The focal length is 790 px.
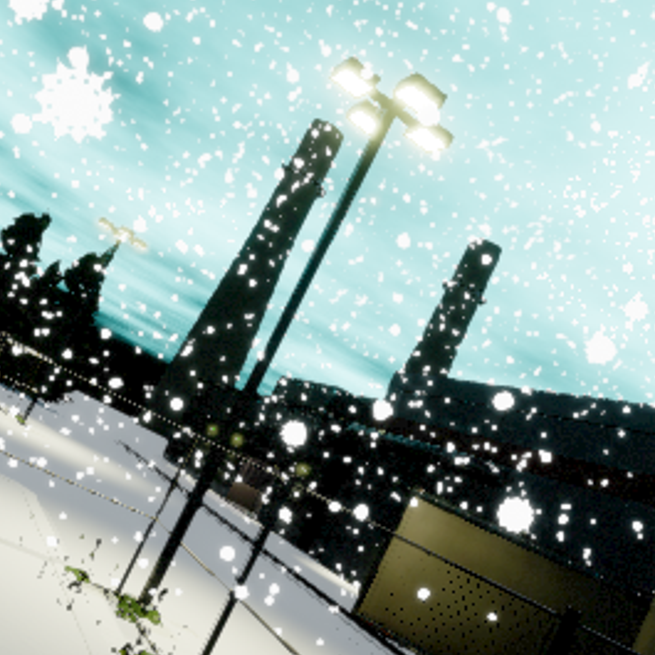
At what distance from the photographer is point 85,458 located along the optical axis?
34.8 meters

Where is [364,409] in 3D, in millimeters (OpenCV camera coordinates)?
(2451, 6013, 55533)

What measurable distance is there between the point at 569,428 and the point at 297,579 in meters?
12.1

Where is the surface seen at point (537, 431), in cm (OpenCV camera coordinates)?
(846, 441, 3262)

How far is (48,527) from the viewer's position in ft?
47.8

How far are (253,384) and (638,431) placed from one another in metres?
19.2

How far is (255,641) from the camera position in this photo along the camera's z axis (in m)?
15.3

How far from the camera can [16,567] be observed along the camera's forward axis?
10933 mm

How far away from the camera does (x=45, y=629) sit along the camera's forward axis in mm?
8978

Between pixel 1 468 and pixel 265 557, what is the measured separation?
13.0 meters

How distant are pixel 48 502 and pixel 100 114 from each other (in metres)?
19.2

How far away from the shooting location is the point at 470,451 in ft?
115

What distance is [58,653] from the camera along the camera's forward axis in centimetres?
838

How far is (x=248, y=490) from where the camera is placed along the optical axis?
54377mm

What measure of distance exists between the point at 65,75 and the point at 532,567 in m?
14.3

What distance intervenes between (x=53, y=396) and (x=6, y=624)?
53.2m

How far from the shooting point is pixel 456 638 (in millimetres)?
14222

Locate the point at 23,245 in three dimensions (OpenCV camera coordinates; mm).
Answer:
(-24405, -6214, 62428)
